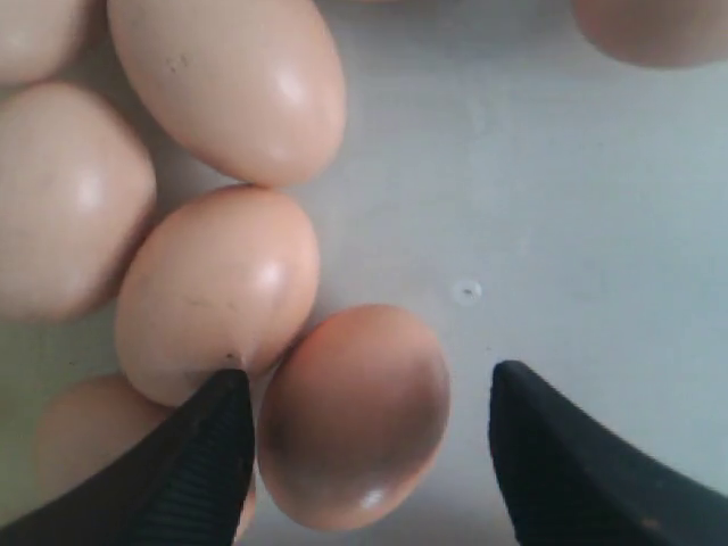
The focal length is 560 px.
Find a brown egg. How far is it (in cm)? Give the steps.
Pixel: (355, 412)
Opposite edges: (280, 506), (431, 330)
Apparent size = √((431 − 280)² + (506 − 330)²) = 232 px
True size ≈ 5.1 cm
Distance from the camera = focal length × true size / apparent size = 560 × 5.1 / 232 = 12.3 cm
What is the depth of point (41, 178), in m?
0.111
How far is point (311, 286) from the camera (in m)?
0.125
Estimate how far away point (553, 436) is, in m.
0.086
